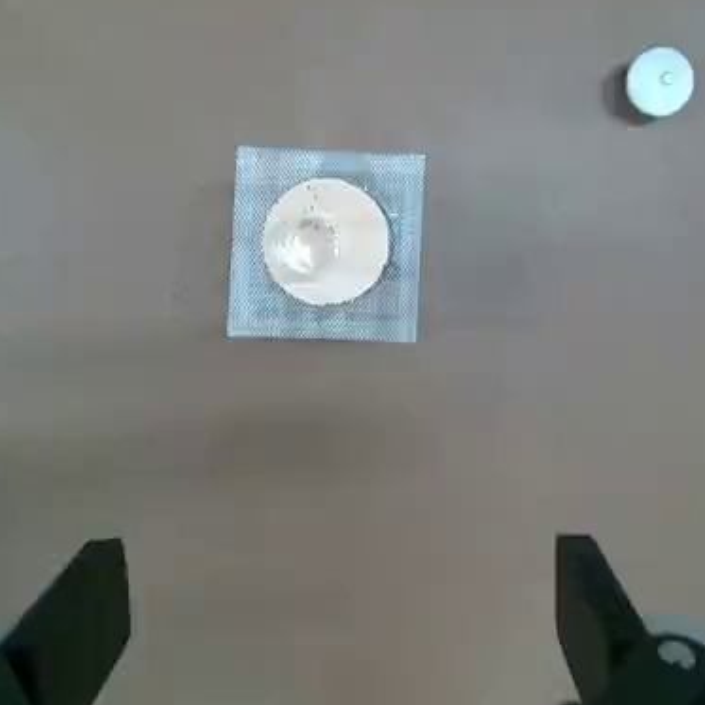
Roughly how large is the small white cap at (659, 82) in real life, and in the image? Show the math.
Real size ≈ 5.2 cm
Edge pixels: (659, 48), (659, 116)
Apparent size = 116 - 48 = 68 px
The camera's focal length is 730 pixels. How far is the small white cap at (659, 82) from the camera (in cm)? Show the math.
Depth = focal length * real size / apparent size = 730 * 5.2 / 68 = 55.8 cm
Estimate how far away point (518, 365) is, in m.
0.606
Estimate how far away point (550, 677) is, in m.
0.621
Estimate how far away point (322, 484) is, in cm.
61.8
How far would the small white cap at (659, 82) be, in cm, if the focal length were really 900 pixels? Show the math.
Depth = focal length * real size / apparent size = 900 * 5.2 / 68 = 68.8 cm
